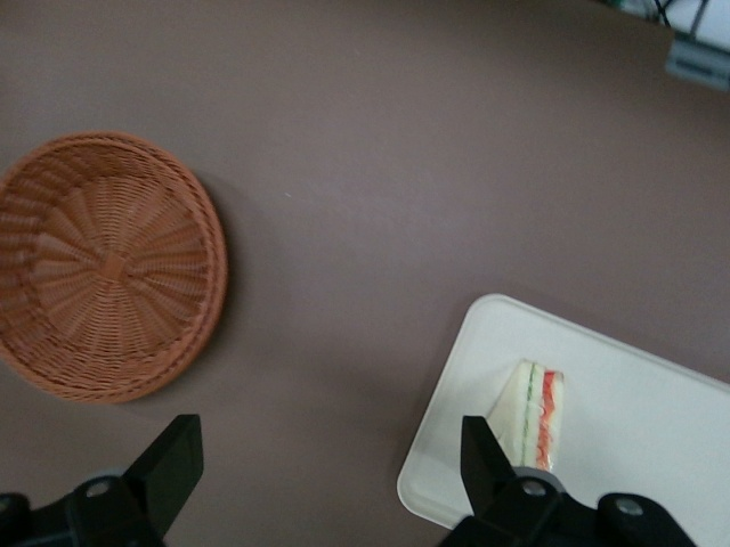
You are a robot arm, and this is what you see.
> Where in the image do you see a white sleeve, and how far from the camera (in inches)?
I can't spot any white sleeve.
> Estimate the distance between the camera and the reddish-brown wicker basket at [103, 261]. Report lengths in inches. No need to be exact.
20 inches
